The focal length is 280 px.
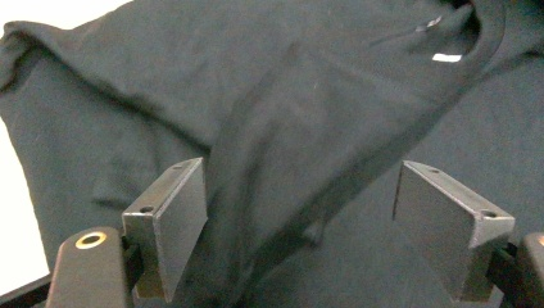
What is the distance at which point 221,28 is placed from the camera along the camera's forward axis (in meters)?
0.216

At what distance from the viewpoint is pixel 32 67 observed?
18.4cm

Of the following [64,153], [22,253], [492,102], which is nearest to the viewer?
[22,253]

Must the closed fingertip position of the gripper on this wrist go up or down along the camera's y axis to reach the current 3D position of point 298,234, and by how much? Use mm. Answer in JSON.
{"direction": "down", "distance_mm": 32}

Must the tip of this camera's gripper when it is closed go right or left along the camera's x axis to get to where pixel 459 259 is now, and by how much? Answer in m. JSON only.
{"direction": "right", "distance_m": 0.036}

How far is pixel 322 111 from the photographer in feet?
0.576

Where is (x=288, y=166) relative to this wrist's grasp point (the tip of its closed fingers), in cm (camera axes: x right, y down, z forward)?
(-0.1, -0.1, 4.2)

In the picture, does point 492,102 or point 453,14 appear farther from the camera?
point 453,14

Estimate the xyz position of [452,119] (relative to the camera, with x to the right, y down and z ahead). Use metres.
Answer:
(0.120, -0.023, 0.184)

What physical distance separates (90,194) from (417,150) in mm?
185

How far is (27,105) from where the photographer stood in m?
0.171

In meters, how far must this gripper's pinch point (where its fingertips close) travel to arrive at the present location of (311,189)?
0.037

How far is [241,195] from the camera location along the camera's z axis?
0.473 feet

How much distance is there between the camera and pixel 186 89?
0.180 meters

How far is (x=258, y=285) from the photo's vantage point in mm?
128

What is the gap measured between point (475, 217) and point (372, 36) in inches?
7.58

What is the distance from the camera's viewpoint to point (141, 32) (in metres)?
0.200

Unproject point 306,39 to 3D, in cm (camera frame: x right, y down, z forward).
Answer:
(2.6, -8.9, 21.5)

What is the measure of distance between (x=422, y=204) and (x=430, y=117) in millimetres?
125

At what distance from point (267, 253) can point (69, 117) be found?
5.64 inches

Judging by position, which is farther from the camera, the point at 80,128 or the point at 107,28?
the point at 107,28

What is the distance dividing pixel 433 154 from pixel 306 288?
110 millimetres

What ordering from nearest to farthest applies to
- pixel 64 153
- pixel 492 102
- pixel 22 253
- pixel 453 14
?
pixel 22 253, pixel 64 153, pixel 492 102, pixel 453 14

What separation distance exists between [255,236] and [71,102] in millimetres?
144

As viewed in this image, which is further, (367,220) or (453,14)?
(453,14)

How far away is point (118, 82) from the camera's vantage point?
0.174 m

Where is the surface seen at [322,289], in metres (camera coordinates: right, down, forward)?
(0.023, 0.062, 0.128)
